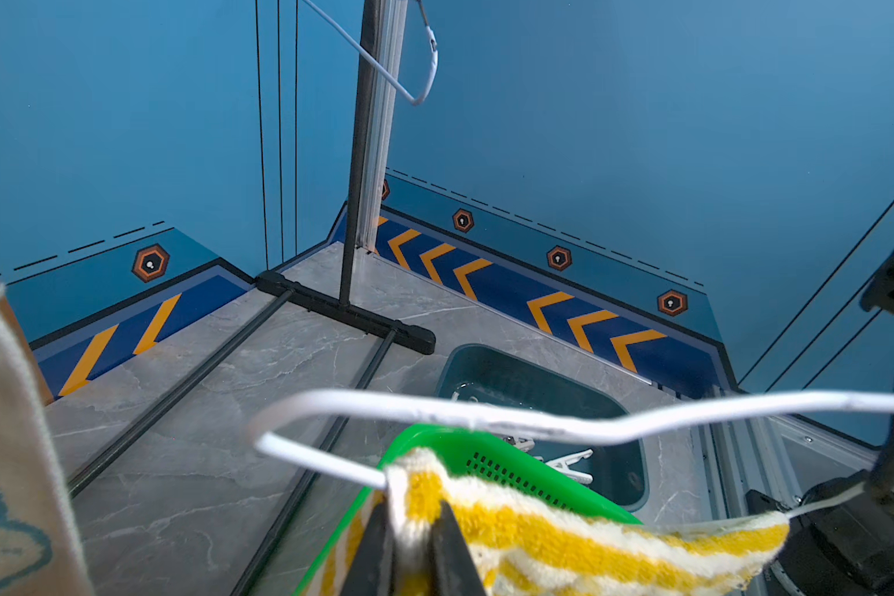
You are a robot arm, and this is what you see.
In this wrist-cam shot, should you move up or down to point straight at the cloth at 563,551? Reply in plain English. Direction: down.
